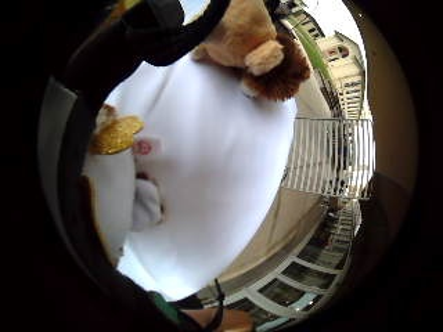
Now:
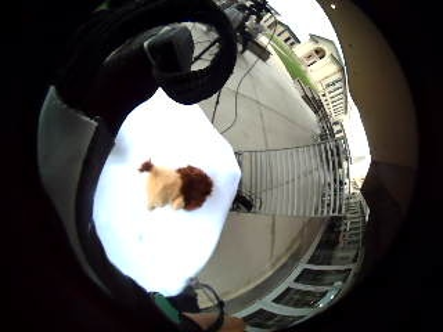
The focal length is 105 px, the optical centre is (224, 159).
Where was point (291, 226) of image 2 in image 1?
[292, 214]
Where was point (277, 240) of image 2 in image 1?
[277, 225]
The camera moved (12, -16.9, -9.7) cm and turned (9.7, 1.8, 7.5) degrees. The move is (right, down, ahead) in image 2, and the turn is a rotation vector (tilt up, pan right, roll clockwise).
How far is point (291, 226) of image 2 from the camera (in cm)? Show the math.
In image 1: (292, 214)
Lens distortion: too large to triangulate
Depth ≈ 186.3 cm
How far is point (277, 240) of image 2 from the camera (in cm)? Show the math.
In image 1: (277, 225)
Lens distortion: too large to triangulate
Depth ≈ 158.8 cm
